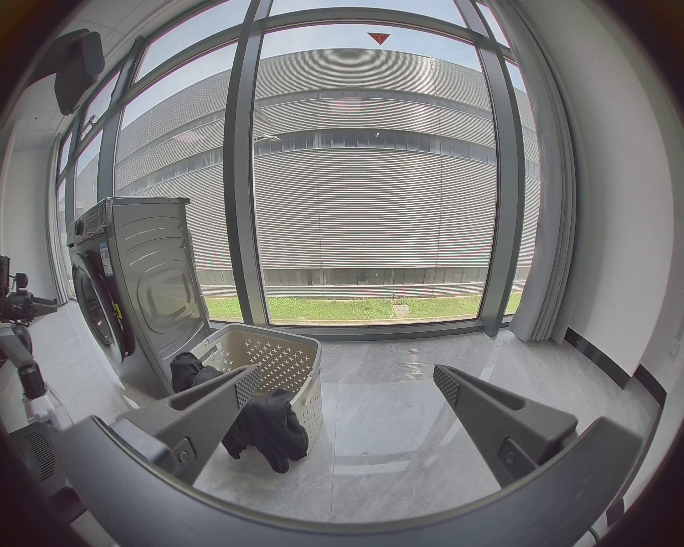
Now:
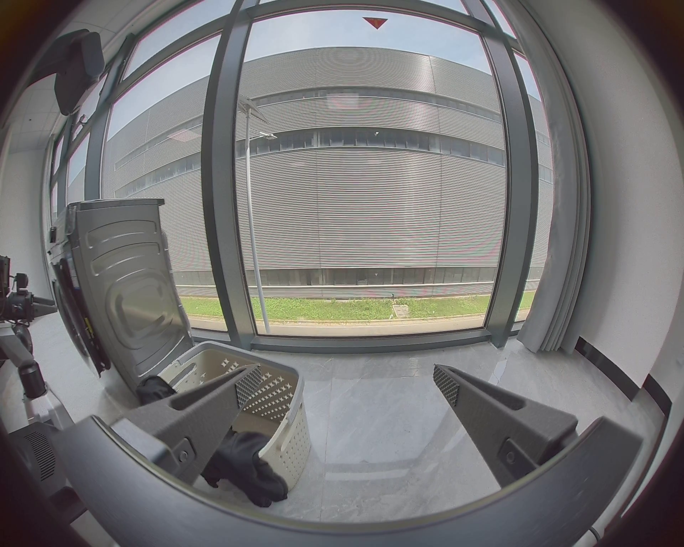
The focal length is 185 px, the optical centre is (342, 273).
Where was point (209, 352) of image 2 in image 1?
[234, 332]
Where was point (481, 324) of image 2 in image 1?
[475, 316]
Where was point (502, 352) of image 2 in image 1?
[494, 341]
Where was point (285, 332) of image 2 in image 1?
[295, 322]
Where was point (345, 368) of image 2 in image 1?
[351, 353]
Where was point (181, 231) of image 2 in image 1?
[199, 228]
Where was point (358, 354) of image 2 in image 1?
[362, 342]
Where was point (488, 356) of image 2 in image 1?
[481, 344]
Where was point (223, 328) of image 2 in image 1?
[236, 319]
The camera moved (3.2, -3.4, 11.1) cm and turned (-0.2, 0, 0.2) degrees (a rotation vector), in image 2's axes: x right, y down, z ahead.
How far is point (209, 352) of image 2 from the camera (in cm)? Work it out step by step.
Match in image 1: (234, 332)
Lens distortion: too large to triangulate
Depth by eye ≈ 47.3 cm
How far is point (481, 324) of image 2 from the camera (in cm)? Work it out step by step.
Match in image 1: (475, 316)
Lens distortion: too large to triangulate
Depth by eye ≈ 99.6 cm
